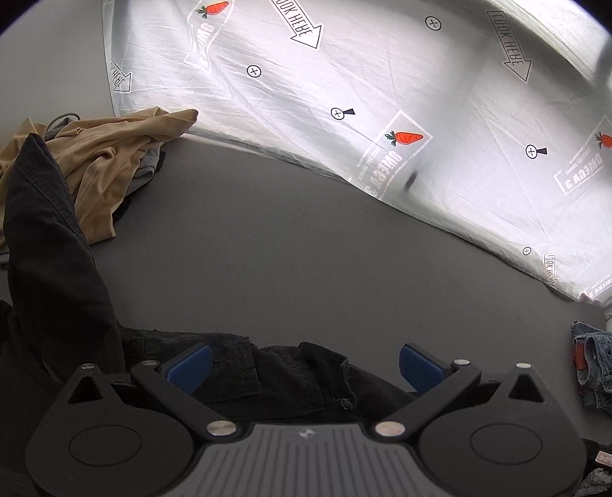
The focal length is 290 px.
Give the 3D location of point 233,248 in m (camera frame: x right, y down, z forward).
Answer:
(-0.106, -0.043, 0.410)

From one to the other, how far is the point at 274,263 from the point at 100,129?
0.375m

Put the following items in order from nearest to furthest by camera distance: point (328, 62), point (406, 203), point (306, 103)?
point (328, 62) < point (306, 103) < point (406, 203)

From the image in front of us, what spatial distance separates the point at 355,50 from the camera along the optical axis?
394 millimetres

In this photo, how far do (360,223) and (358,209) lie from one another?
0.044 meters

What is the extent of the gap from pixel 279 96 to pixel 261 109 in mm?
52

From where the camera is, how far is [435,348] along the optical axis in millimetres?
390

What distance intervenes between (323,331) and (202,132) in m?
0.552

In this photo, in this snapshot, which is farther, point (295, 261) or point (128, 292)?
point (295, 261)

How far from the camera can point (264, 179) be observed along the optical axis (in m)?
0.543

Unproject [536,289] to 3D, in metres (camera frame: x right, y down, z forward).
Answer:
(0.633, 0.033, 0.594)

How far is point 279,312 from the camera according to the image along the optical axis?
0.362 meters

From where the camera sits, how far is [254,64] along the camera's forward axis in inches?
17.75

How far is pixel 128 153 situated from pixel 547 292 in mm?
1046

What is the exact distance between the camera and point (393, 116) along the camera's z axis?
1.546 ft

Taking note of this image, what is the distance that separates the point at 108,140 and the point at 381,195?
54.5 centimetres

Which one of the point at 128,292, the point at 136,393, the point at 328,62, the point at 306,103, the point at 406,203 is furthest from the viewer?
the point at 406,203

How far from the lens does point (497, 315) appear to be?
478 millimetres

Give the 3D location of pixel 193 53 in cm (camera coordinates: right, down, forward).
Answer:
(-24.3, -48.6, 44.2)

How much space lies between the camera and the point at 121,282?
32.2cm

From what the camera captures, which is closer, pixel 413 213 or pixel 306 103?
pixel 306 103

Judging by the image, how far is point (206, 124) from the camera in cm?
57.8

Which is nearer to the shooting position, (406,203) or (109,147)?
(109,147)
